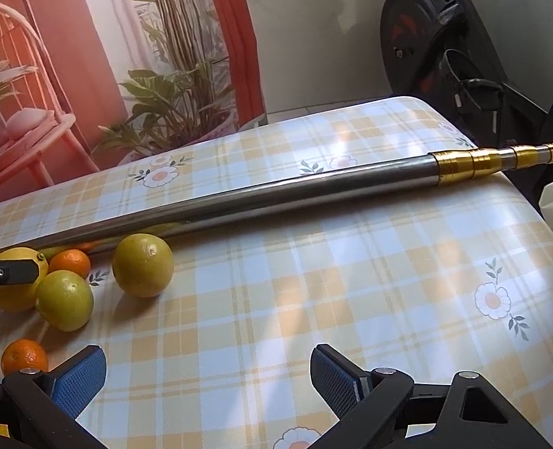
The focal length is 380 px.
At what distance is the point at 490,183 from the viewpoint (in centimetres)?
32.4

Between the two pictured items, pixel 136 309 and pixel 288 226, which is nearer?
pixel 136 309

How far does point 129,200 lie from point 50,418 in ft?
1.091

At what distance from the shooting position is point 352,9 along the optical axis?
1.197 metres

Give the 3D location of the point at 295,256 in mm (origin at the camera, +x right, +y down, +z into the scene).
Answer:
(15, 24, 288)

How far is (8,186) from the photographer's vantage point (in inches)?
23.88

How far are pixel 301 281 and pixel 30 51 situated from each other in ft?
2.085

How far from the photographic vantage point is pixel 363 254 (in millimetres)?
283

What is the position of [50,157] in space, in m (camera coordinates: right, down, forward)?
(-0.440, -0.144, 0.658)

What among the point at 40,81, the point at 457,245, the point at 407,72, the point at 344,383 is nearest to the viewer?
the point at 344,383

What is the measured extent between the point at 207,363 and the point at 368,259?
13.7 centimetres

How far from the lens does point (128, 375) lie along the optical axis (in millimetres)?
228

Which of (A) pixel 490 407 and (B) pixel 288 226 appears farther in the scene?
(B) pixel 288 226

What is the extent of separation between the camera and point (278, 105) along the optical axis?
1390mm

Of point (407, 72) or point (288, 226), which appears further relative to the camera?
point (407, 72)

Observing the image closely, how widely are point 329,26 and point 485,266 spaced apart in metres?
1.212

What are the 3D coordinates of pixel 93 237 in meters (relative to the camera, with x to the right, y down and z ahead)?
(-0.153, 0.009, 0.296)

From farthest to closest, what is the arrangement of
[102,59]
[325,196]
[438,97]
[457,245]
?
[438,97]
[102,59]
[325,196]
[457,245]

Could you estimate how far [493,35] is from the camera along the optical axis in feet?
2.497

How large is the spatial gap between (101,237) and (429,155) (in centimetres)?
29.3

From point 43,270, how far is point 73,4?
0.570 meters

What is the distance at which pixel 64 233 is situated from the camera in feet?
0.974

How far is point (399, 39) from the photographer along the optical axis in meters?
1.057
